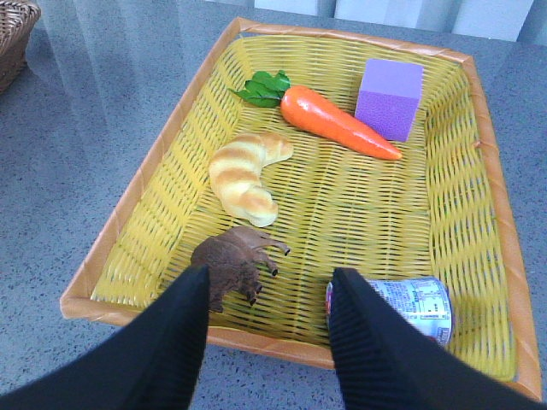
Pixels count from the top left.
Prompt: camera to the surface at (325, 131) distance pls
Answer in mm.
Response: 447

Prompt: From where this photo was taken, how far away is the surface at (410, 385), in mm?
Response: 63

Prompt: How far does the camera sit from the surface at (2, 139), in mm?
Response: 441

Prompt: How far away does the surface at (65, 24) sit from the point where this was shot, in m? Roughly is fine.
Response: 0.60

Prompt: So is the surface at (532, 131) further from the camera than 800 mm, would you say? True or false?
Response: False

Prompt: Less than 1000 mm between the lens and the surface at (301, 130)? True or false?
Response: True

